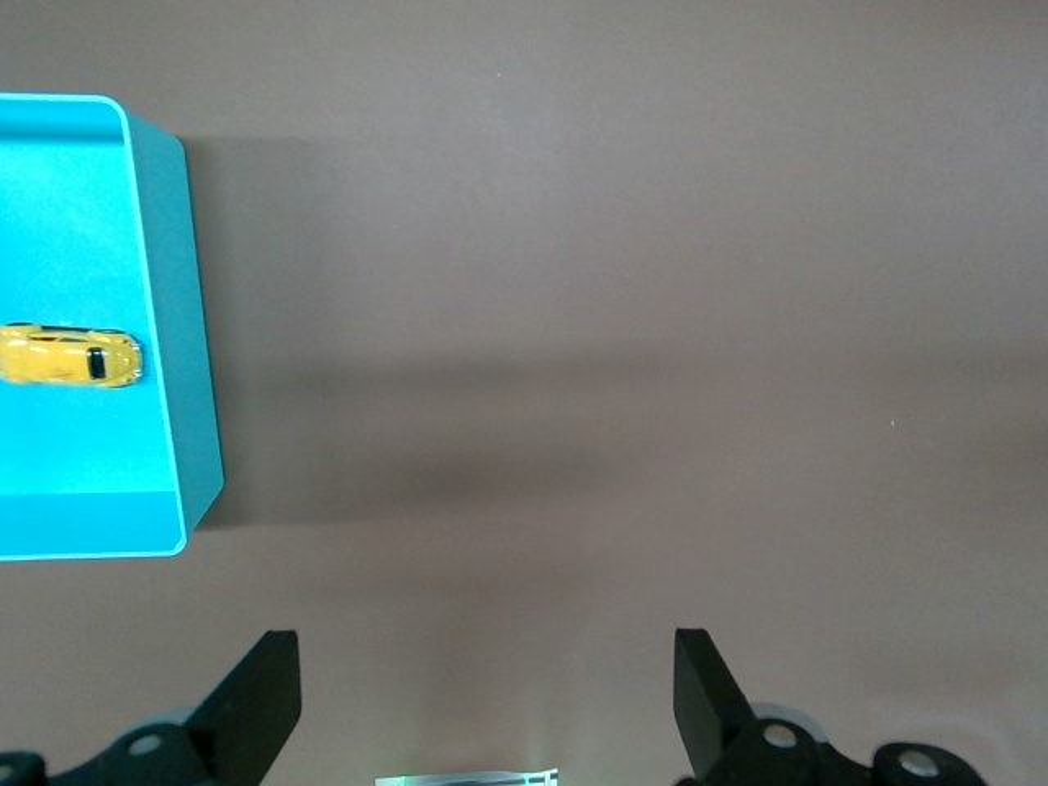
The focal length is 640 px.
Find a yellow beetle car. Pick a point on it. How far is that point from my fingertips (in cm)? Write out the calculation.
Where the fingertips would meet: pixel (489, 640), depth ≈ 16.4 cm
Yellow beetle car: pixel (38, 352), depth ≈ 49.3 cm
Ahead = object depth − fingertip depth = 49.3 − 16.4 = 32.9 cm
Right of the fingertips ≈ -37.4 cm
Down from the fingertips ≈ -9.9 cm
Distance = √(ahead² + right² + down²) = √(32.9² + (-37.4)² + (-9.9)²) = 50.8 cm
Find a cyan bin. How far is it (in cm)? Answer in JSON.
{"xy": [110, 474], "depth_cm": 55.9}
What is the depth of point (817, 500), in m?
0.619
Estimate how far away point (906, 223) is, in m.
0.552
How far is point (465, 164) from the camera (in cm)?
51.3
